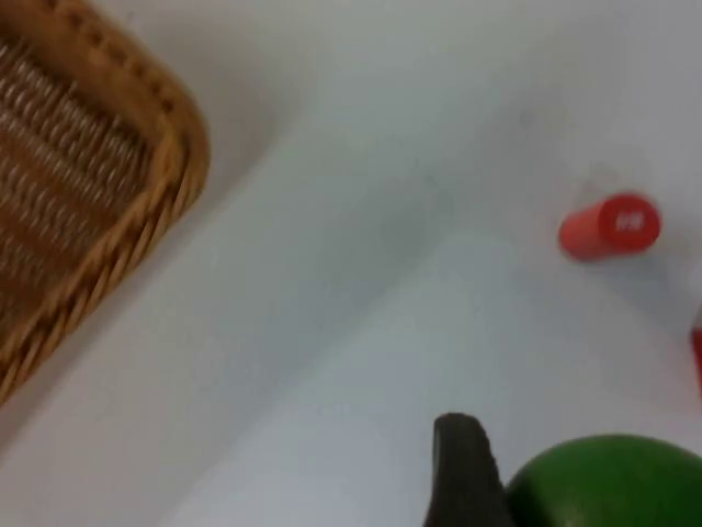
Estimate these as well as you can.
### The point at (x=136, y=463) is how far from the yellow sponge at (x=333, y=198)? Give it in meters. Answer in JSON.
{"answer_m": null}

